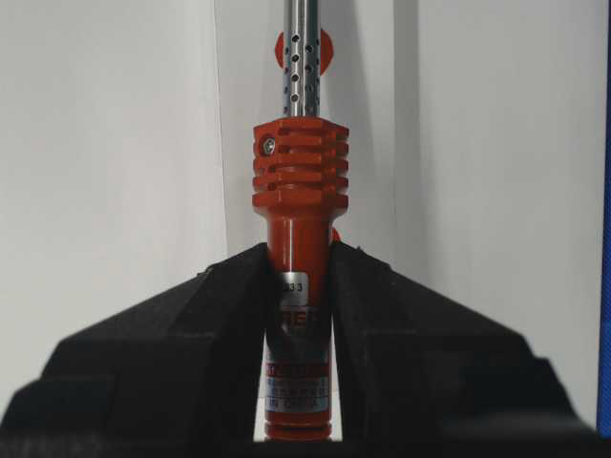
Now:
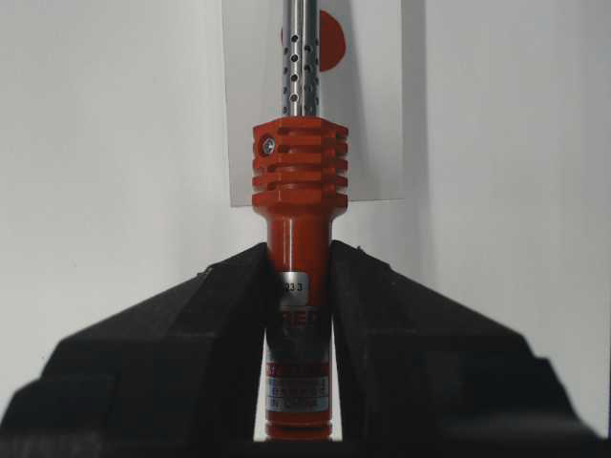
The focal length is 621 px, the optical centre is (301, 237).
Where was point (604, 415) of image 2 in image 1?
out of view
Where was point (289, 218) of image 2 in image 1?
moved
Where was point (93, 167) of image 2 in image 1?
hidden
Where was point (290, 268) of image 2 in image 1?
moved
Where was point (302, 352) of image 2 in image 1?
moved
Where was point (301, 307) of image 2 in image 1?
moved
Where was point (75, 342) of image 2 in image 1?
on the gripper
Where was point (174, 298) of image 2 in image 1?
on the gripper
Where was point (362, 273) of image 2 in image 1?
on the gripper
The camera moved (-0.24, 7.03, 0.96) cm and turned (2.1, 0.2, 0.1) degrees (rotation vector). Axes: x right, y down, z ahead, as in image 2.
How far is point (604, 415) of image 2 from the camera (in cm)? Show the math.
Match in image 1: out of view, so can't triangulate
Depth by eye ≈ 23.2 cm
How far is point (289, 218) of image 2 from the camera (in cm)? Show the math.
Match in image 1: it moved, so can't triangulate
Depth by eye ≈ 14.9 cm
